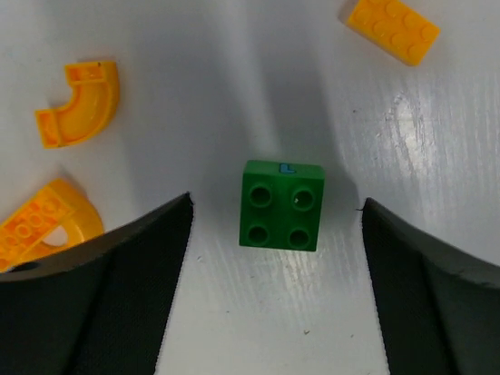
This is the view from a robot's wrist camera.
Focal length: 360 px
(1) The rounded orange lego @ x=41, y=222 vs. the green lego @ x=282, y=207 — which is nearer the gripper? Reply in plain English.
Solution: The jaws are nearer to one of the rounded orange lego @ x=41, y=222 and the green lego @ x=282, y=207, namely the green lego.
(2) What is the lateral distance, with direction, from the gripper tips to the curved orange lego @ x=79, y=105 in cm? No need to be exact. Reply in plain English.
Solution: The side-to-side move that centers the gripper on the curved orange lego @ x=79, y=105 is 8 cm to the left.
(3) What left-right shift would put the TCP in line with the orange brick @ x=392, y=24 in cm? No need to be exact. Reply in plain English.
Solution: Taken left-right from the claw, the orange brick @ x=392, y=24 is located 4 cm to the right.
(4) Ignoring left-right and up-down, how far ahead of the fingers along the approach axis is the orange brick @ x=392, y=24 in cm? No need to be exact. Reply in plain English.
Solution: Along the tool axis, the orange brick @ x=392, y=24 sits beyond the tool tip by 4 cm.
